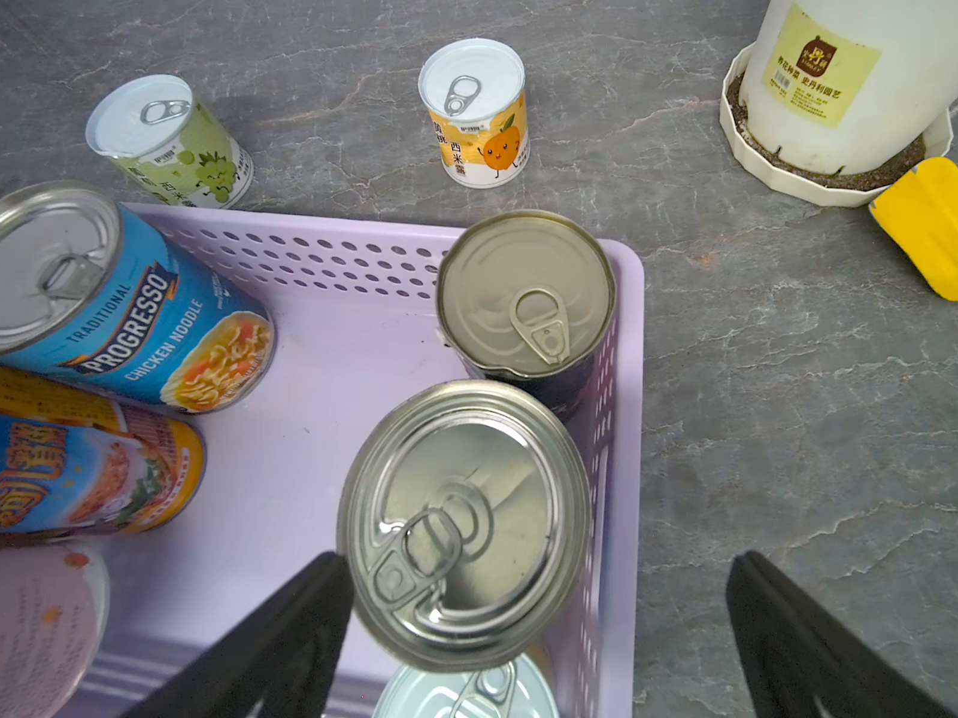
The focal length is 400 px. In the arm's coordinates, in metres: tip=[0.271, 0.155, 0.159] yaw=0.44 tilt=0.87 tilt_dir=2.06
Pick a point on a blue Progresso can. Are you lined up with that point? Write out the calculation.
Blue Progresso can: at (106, 297)
Going straight down, the gripper lands at: (543, 567)
Error right in the image ≈ -0.200 m
Error up in the image ≈ 0.099 m
Image right, in the arm's axes = (cos(yaw), sin(yaw)) = (cos(0.44), sin(0.44)) = (0.905, 0.426)
Image up, in the arm's axes = (-sin(yaw), cos(yaw)) = (-0.426, 0.905)
Move = error right × image right + error up × image up = -0.200 × (0.905, 0.426) + 0.099 × (-0.426, 0.905) = (-0.223, 0.004) m
Target = tip + move = (0.271, 0.155) + (-0.223, 0.004) = (0.048, 0.159) m
Distance to move = √((-0.223)² + 0.004²) = 0.223 m
Lined up (within 0.02 m)? 0.223 ≥ 0.02, so no
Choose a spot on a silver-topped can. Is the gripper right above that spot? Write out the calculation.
Silver-topped can: at (465, 525)
Going straight down, the gripper lands at: (543, 567)
Error right in the image ≈ -0.028 m
Error up in the image ≈ 0.012 m
Image right, in the arm's axes = (cos(yaw), sin(yaw)) = (cos(0.44), sin(0.44)) = (0.905, 0.426)
Image up, in the arm's axes = (-sin(yaw), cos(yaw)) = (-0.426, 0.905)
Move = error right × image right + error up × image up = -0.028 × (0.905, 0.426) + 0.012 × (-0.426, 0.905) = (-0.030, -0.001) m
Target = tip + move = (0.271, 0.155) + (-0.030, -0.001) = (0.241, 0.154) m
Distance to move = √((-0.030)² + (-0.001)²) = 0.030 m
Lined up (within 0.02 m)? 0.030 ≥ 0.02, so no
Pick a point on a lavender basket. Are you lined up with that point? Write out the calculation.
Lavender basket: at (343, 372)
Going straight down, the gripper lands at: (543, 567)
Error right in the image ≈ -0.142 m
Error up in the image ≈ 0.102 m
Image right, in the arm's axes = (cos(yaw), sin(yaw)) = (cos(0.44), sin(0.44)) = (0.905, 0.426)
Image up, in the arm's axes = (-sin(yaw), cos(yaw)) = (-0.426, 0.905)
Move = error right × image right + error up × image up = -0.142 × (0.905, 0.426) + 0.102 × (-0.426, 0.905) = (-0.172, 0.032) m
Target = tip + move = (0.271, 0.155) + (-0.172, 0.032) = (0.099, 0.187) m
Distance to move = √((-0.172)² + 0.032²) = 0.175 m
Lined up (within 0.02 m)? 0.175 ≥ 0.02, so no
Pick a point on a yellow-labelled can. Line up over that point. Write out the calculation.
Yellow-labelled can: at (476, 112)
Going straight down, the gripper lands at: (543, 567)
Error right in the image ≈ -0.048 m
Error up in the image ≈ 0.252 m
Image right, in the arm's axes = (cos(yaw), sin(yaw)) = (cos(0.44), sin(0.44)) = (0.905, 0.426)
Image up, in the arm's axes = (-sin(yaw), cos(yaw)) = (-0.426, 0.905)
Move = error right × image right + error up × image up = -0.048 × (0.905, 0.426) + 0.252 × (-0.426, 0.905) = (-0.151, 0.208) m
Target = tip + move = (0.271, 0.155) + (-0.151, 0.208) = (0.120, 0.363) m
Distance to move = √((-0.151)² + 0.208²) = 0.257 m
Lined up before the move (within 0.02 m)? 0.257 ≥ 0.02, so no
